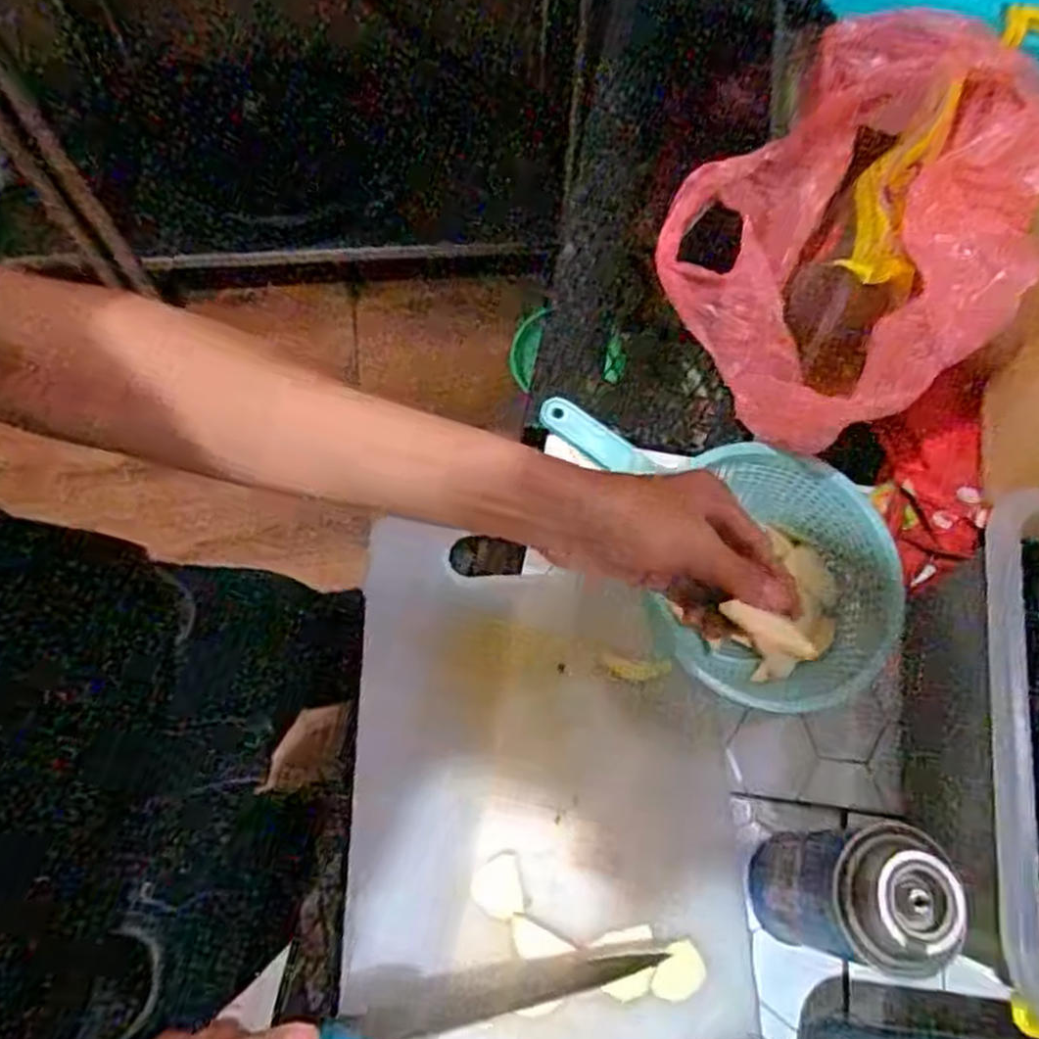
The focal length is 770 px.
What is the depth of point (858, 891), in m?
0.403
